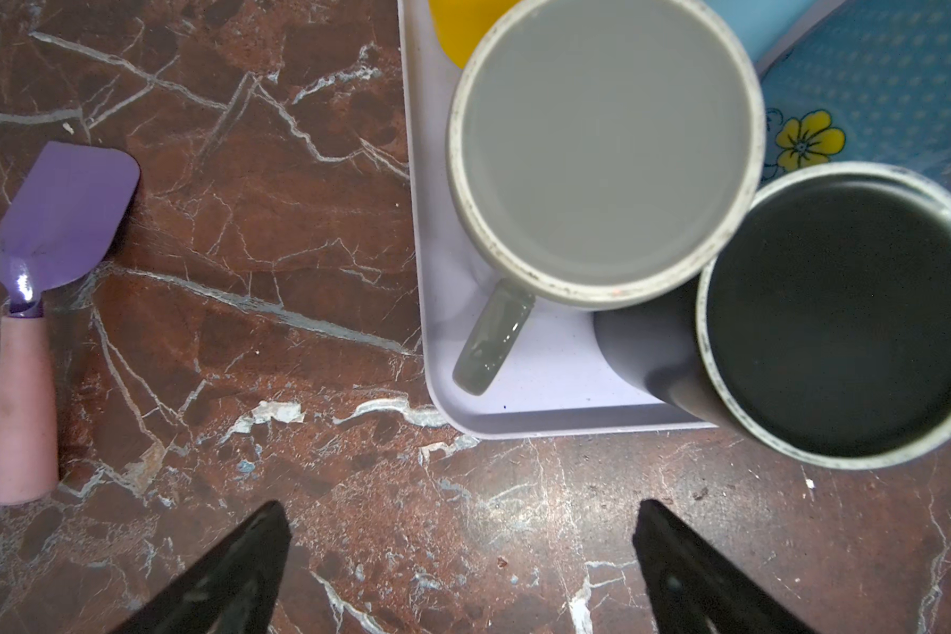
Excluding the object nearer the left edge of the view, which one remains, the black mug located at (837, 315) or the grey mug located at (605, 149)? the black mug
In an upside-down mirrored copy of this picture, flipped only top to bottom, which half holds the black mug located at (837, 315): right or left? right
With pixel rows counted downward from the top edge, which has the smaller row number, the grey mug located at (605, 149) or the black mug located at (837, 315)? the grey mug
